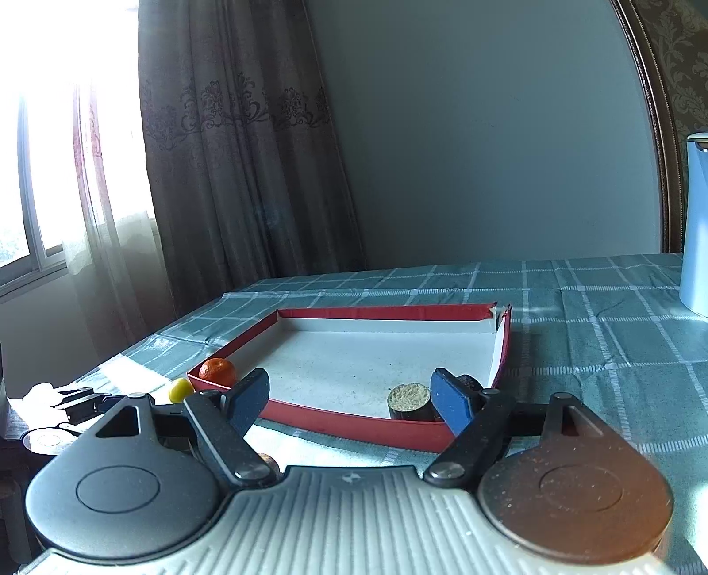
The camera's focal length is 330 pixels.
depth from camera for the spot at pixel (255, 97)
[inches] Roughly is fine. 40 in
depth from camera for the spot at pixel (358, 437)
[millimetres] 244 mm
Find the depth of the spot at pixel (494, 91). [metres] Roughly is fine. 0.86 m
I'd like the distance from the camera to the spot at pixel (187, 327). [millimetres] 620 mm
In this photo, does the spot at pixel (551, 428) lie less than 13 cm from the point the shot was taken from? Yes
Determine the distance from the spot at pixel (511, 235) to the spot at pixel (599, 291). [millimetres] 717 mm
